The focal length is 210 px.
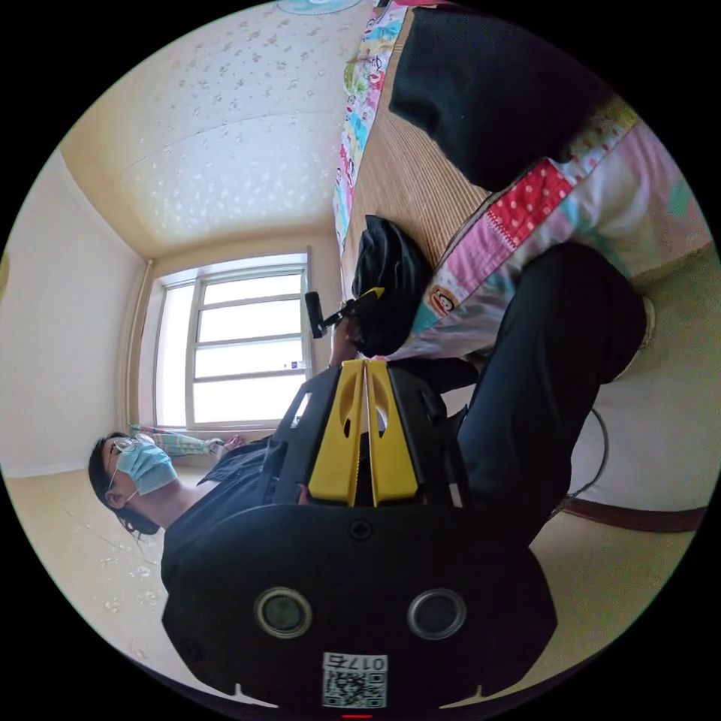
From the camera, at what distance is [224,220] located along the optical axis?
166.2 cm

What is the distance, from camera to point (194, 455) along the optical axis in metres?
1.596

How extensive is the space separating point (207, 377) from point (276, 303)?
3.747 ft

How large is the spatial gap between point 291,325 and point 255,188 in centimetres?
149.8

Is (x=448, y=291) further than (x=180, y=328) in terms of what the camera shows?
No

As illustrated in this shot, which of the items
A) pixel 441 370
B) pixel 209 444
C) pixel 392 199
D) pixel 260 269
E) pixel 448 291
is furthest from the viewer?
pixel 260 269

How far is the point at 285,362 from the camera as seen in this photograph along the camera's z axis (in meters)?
2.201

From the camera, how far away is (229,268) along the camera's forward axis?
6.771 feet

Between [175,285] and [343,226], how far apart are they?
2344 millimetres

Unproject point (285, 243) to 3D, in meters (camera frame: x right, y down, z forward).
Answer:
(-0.835, -1.412, 2.098)

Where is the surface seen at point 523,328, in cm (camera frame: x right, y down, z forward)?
(18.6, -4.3, 19.1)

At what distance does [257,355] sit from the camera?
215.0 centimetres

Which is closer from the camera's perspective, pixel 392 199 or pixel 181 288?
pixel 392 199

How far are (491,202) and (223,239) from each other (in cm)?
276.3

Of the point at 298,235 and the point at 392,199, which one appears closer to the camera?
the point at 392,199

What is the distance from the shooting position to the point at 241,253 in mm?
1982

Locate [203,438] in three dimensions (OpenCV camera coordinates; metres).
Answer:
(-1.601, 0.747, 1.773)

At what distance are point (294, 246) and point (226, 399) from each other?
6.143 ft

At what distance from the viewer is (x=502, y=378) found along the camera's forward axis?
223 millimetres

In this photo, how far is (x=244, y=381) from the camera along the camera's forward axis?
2.081 m

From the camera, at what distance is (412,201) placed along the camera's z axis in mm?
413

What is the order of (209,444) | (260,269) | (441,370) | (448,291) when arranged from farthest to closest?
1. (260,269)
2. (209,444)
3. (441,370)
4. (448,291)

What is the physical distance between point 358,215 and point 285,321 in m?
1.575
